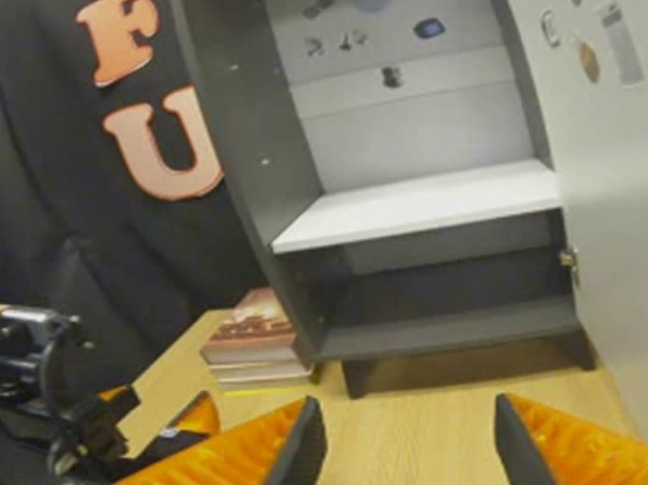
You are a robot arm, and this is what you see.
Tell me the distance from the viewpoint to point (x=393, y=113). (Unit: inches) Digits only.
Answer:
31.2
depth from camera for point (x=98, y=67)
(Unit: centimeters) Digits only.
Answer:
93.0
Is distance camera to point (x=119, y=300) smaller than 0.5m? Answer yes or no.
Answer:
no
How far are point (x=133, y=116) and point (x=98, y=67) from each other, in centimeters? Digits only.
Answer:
17.4
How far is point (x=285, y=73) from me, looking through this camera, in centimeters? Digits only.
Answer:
77.3
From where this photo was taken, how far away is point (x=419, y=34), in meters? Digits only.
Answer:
0.750
